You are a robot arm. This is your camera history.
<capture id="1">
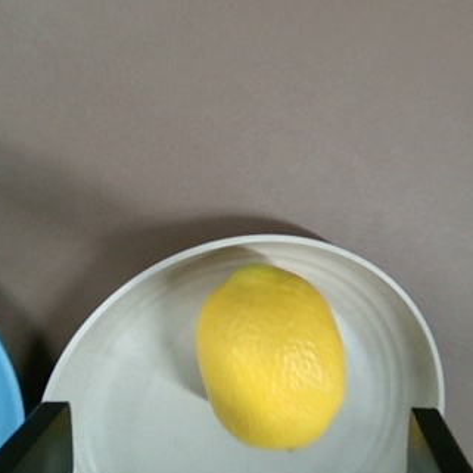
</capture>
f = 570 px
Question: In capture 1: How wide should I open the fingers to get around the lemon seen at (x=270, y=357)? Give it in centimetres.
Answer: 6.2 centimetres.

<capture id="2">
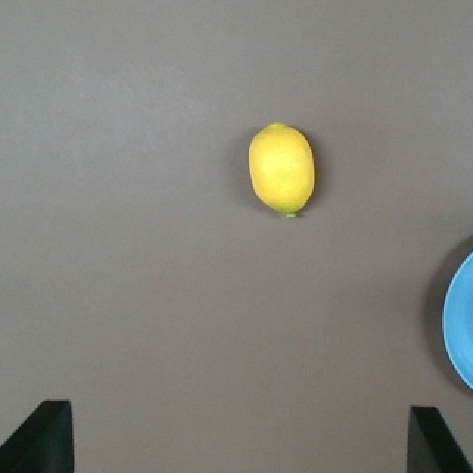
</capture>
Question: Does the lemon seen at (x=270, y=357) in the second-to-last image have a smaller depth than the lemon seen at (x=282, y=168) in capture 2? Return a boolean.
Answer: True

